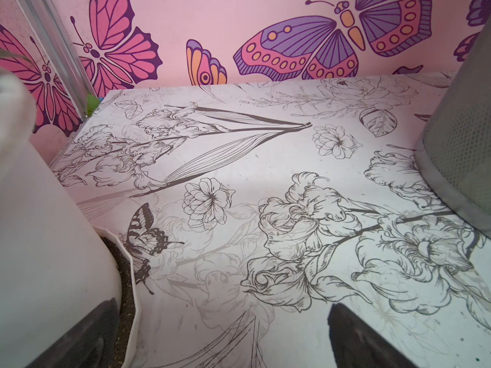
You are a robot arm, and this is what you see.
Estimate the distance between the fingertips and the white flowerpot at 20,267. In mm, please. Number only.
81
